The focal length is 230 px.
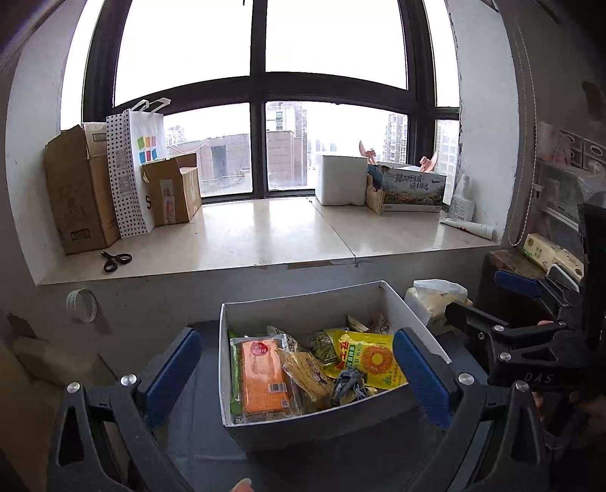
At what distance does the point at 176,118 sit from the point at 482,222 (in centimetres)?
121.8

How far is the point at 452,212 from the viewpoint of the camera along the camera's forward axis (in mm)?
704

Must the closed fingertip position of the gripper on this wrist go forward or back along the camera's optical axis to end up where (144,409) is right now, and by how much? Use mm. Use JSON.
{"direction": "back", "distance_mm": 73}

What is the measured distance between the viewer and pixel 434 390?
0.07m

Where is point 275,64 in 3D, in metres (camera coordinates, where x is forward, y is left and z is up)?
(0.672, 0.092, 0.783)

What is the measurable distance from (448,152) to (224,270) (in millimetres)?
974

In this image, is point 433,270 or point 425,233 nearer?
point 433,270

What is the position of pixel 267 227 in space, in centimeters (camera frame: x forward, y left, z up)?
(61.9, 8.4, 9.5)

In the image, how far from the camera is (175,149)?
0.77 metres

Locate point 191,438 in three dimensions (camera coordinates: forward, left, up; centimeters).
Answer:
(24.7, 16.1, -26.4)

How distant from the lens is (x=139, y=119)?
49.7 centimetres

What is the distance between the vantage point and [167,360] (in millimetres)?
80

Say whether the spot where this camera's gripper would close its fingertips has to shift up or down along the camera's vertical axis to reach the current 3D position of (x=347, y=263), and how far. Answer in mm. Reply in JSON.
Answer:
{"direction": "up", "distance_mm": 32}

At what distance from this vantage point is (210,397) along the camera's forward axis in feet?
1.04

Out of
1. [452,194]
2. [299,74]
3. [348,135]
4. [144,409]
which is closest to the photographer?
[144,409]

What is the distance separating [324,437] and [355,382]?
0.10m

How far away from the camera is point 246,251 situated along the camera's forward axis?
49.8 cm

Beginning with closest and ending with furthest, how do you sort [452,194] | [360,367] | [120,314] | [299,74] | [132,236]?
[360,367] → [120,314] → [132,236] → [299,74] → [452,194]

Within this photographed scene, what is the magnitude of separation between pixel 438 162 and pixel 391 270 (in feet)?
2.32

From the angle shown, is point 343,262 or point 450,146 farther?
point 450,146

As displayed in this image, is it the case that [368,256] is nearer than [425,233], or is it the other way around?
[368,256]

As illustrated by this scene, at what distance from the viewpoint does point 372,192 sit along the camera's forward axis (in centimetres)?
73.9

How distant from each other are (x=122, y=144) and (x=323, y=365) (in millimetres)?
753

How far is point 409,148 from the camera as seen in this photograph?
0.92 metres

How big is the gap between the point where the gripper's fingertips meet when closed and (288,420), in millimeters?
138

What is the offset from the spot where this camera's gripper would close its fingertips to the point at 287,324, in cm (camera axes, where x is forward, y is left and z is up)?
(26.3, 2.0, -7.2)

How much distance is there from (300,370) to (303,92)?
924mm
